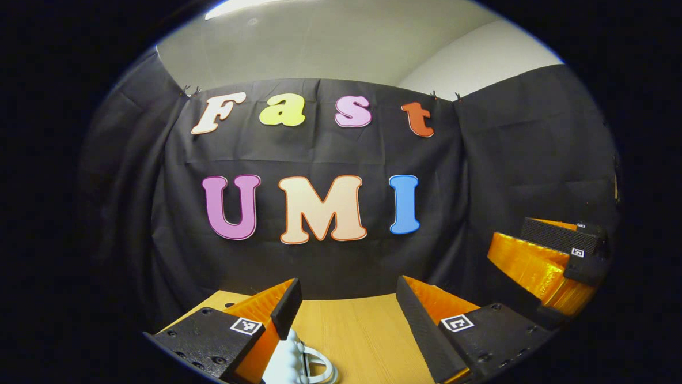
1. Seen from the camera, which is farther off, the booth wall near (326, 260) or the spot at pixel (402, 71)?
The spot at pixel (402, 71), by depth.
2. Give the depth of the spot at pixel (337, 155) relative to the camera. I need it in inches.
Close to 29.6 in.
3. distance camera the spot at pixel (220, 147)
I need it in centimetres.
Looks like 68.6 cm.
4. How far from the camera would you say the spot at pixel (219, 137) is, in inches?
The depth is 27.2 in.
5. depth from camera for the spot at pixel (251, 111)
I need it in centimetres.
Roughly 72.3 cm from the viewpoint.
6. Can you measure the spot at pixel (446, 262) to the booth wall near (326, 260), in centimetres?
They're about 61.0 cm apart.
